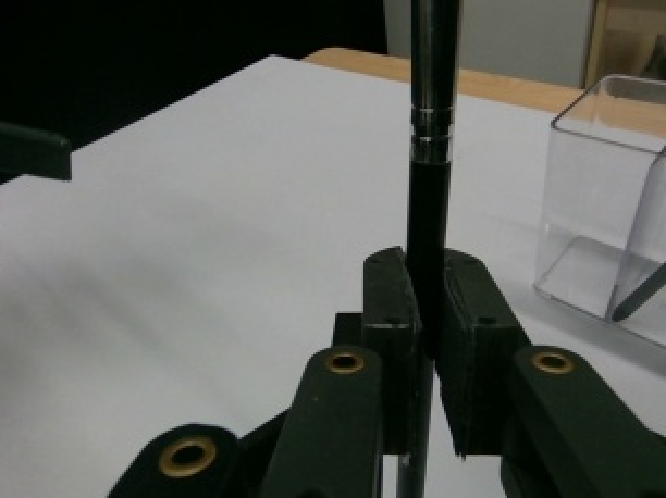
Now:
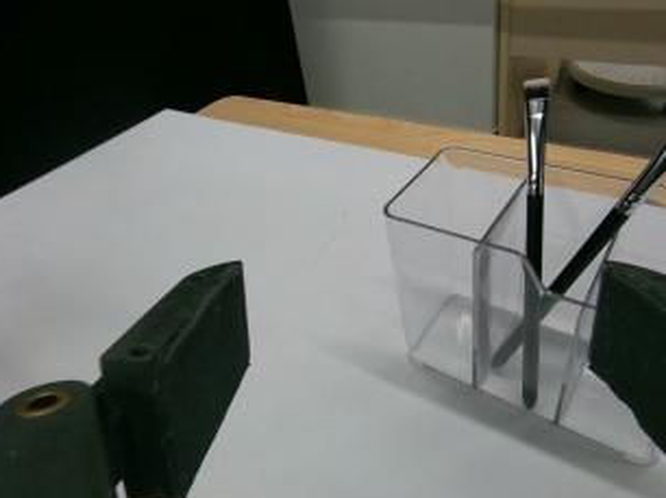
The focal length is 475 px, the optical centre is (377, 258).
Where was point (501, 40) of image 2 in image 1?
[598, 11]
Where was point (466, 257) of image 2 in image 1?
[639, 174]
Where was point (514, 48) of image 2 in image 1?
[611, 21]
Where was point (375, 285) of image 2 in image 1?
[495, 223]
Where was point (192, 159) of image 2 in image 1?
[302, 101]
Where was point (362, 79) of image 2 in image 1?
hidden
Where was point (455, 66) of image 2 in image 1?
[544, 38]
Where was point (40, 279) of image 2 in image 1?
[168, 197]
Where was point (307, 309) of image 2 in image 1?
hidden
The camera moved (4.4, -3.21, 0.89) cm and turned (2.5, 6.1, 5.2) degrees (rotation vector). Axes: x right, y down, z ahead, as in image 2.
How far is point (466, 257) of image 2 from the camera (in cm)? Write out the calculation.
In image 1: (639, 174)
Lens distortion: small
With the camera's turn undone = (639, 174) rotated by (-2.5, -6.1, -5.2) degrees = (568, 179)
Parallax in x = 568 - 466 = 102 px
Pixels from centre = 568 - 377 = 191 px
Depth = (focal length * move right - pixels from centre * move ahead) / parallax = (475 * 4.4 - 191 * 0.89) / 102 = (2090 - 169.99) / 102 = 1920.01 / 102 = 18.8 cm
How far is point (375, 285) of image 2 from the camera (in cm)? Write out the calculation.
In image 1: (495, 223)
Lens distortion: small
With the camera's turn undone = (495, 223) rotated by (-2.5, -6.1, -5.2) degrees = (440, 236)
Parallax in x = 440 - 375 = 65 px
Pixels from centre = 440 - 377 = 63 px
Depth = (focal length * move right - pixels from centre * move ahead) / parallax = (475 * 4.4 - 63 * 0.89) / 65 = (2090 - 56.07) / 65 = 2033.93 / 65 = 31.3 cm
